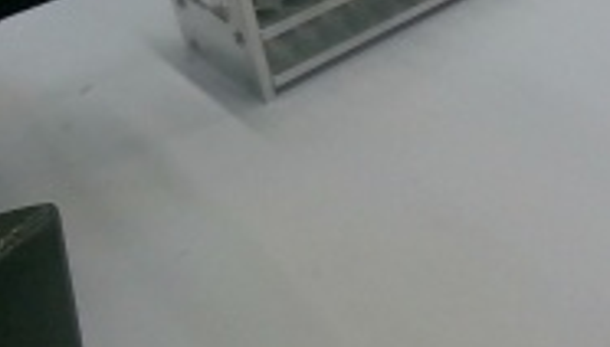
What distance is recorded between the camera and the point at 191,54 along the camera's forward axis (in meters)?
0.477

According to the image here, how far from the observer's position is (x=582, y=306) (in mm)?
264

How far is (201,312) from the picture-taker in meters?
0.299

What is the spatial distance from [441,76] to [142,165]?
172 millimetres

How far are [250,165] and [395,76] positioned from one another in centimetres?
10.4

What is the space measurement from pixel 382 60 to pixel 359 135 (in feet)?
0.243

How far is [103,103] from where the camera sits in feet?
1.470

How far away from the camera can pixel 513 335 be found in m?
0.259

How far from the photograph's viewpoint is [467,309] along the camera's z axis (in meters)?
0.274

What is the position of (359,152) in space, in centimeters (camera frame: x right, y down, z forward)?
(2.8, -1.0, 36.5)

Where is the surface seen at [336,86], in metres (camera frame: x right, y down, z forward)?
(0.019, -0.050, 0.418)

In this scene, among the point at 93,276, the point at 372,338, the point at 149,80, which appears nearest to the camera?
the point at 372,338

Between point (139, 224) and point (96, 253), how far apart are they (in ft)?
0.080

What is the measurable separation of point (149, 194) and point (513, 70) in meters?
0.209

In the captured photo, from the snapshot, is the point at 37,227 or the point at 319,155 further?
the point at 319,155

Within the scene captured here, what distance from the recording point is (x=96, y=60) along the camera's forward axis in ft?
1.615

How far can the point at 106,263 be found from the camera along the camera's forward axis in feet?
1.100

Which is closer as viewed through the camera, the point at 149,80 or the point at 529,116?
the point at 529,116

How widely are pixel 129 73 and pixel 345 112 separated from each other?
15.7 cm

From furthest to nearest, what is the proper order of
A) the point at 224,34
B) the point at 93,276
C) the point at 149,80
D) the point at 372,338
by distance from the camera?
the point at 149,80 > the point at 224,34 > the point at 93,276 > the point at 372,338

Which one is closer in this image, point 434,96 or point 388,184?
point 388,184

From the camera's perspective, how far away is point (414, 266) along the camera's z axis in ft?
0.974

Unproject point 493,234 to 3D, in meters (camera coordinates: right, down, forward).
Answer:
(0.082, 0.026, 0.303)
